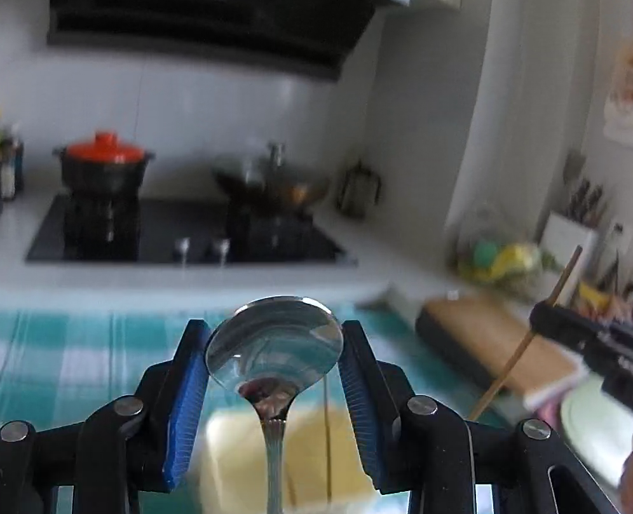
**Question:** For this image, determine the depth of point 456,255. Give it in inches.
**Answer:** 42.9 inches

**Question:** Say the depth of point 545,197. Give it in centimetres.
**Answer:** 95.0 centimetres

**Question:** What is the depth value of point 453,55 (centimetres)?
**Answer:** 97.2 centimetres

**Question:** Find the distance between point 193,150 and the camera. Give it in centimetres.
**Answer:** 114.8 centimetres

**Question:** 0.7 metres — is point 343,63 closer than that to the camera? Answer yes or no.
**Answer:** No

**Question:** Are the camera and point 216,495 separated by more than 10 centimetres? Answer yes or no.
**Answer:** Yes

